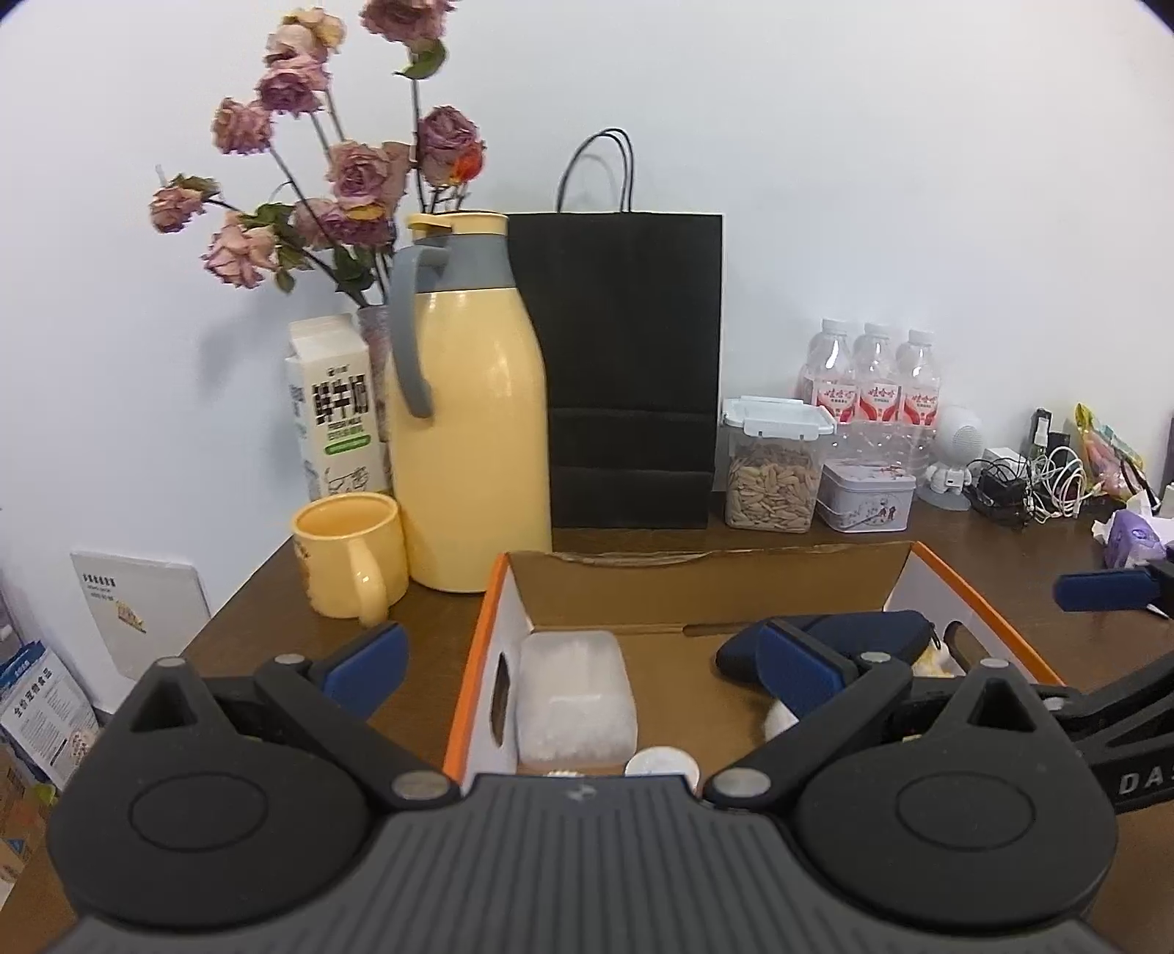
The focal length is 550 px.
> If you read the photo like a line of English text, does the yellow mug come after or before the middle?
Before.
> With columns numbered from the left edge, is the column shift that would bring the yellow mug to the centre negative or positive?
Positive.
